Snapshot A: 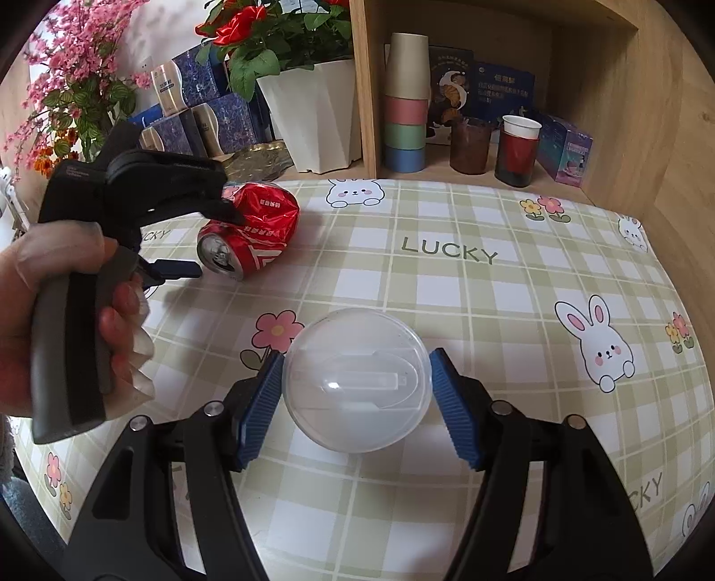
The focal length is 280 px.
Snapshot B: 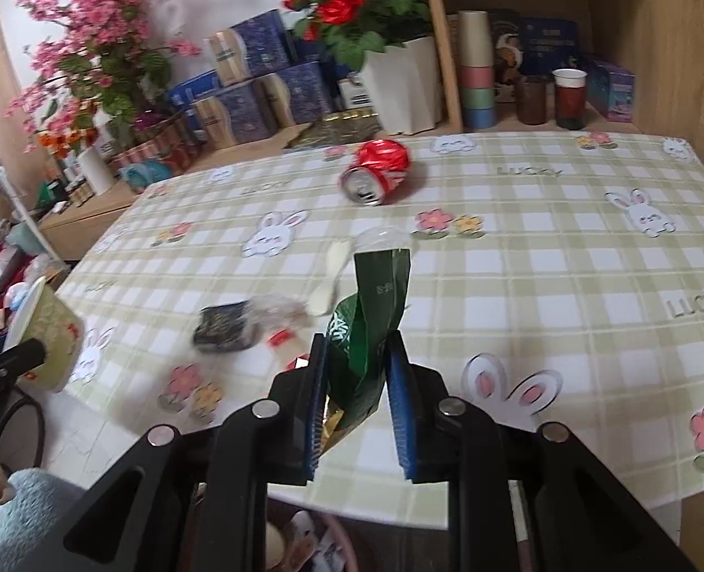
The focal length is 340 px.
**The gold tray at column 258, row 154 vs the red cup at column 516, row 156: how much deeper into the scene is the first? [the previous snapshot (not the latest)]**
0.210 m

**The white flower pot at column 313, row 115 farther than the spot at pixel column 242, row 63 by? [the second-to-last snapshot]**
0.099 m

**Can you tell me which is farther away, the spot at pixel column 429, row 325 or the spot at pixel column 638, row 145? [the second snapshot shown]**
The spot at pixel column 638, row 145

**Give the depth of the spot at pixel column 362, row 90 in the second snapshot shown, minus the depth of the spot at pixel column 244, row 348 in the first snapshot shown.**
0.585 m

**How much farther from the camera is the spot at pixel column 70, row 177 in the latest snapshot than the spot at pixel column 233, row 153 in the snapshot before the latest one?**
0.635 m

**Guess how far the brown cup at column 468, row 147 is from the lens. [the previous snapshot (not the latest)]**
0.381 m

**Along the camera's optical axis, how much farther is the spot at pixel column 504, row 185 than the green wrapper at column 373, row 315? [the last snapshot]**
0.278 m

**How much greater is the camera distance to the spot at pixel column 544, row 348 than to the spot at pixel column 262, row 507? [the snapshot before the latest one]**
0.055 m

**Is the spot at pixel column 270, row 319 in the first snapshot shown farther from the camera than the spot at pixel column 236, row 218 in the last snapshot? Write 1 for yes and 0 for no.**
0

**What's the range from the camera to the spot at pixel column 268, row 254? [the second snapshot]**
0.404 m

